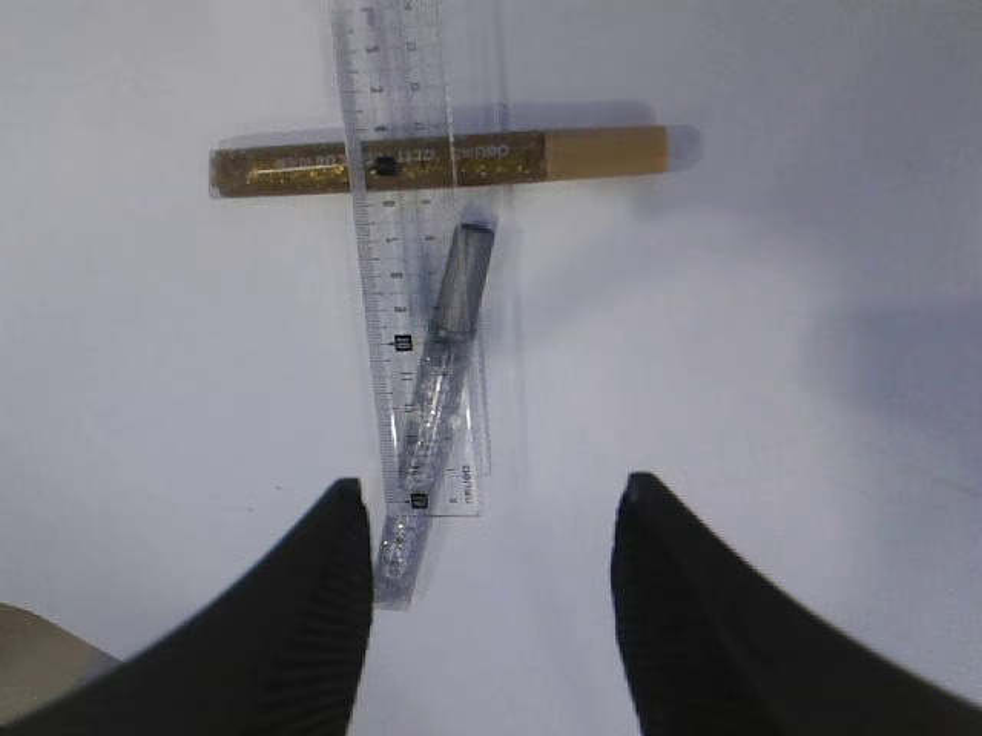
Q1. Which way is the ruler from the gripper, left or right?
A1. Left

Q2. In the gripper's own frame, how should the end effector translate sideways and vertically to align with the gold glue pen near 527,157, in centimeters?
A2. 1.3 centimetres to the right, 3.4 centimetres up

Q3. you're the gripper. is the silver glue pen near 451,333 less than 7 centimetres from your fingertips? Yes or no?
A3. No

